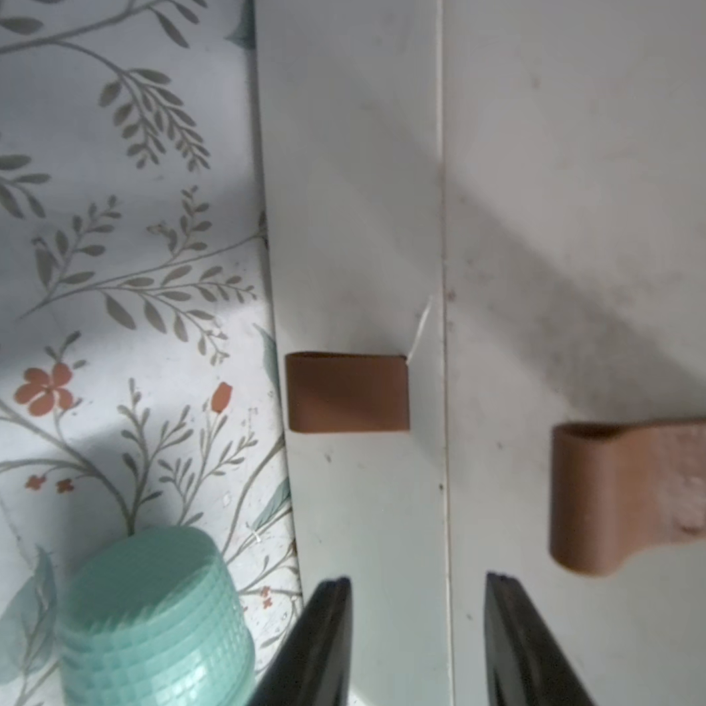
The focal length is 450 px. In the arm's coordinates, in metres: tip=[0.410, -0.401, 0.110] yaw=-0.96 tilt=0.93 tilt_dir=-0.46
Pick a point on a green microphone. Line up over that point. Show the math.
Green microphone: pixel (153, 633)
Spot straight below the gripper: (212, 491)
Error right in the image ~ -0.033 m
Error up in the image ~ -0.012 m
Image right, in the arm's axes = (cos(yaw), sin(yaw)) = (cos(-0.96), sin(-0.96)) = (0.574, -0.819)
Image up, in the arm's axes = (-sin(yaw), cos(yaw)) = (0.819, 0.574)
Move = error right * image right + error up * image up = -0.033 * (0.574, -0.819) + (-0.012) * (0.819, 0.574) = (-0.029, 0.020) m
Goal = tip + move = (0.410, -0.401) + (-0.029, 0.020) = (0.381, -0.381) m
Length of the move = sqrt((-0.029)**2 + 0.020**2) = 0.035 m
Already lined up (within 0.02 m)? 0.035 >= 0.02, so no
